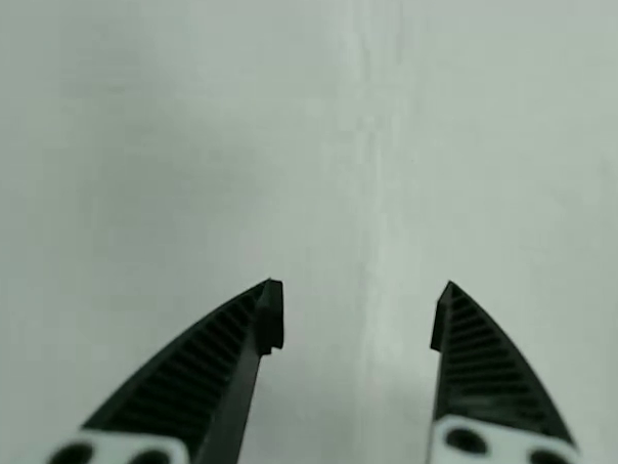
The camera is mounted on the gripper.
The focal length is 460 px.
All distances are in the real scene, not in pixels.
From the spot at pixel x=204, y=444 to the spot at pixel x=68, y=460 it is 2 cm.
The distance from the camera to the spot at pixel x=280, y=268 is 28 cm.
The distance from the camera to the spot at pixel x=277, y=368 is 28 cm.
Of the spot at pixel x=204, y=444 and the spot at pixel x=92, y=364, the lower depth value goes to the spot at pixel x=204, y=444.
The spot at pixel x=164, y=217 sits 30 cm from the camera.
The distance of the spot at pixel x=280, y=268 from the spot at pixel x=92, y=364 is about 15 cm.
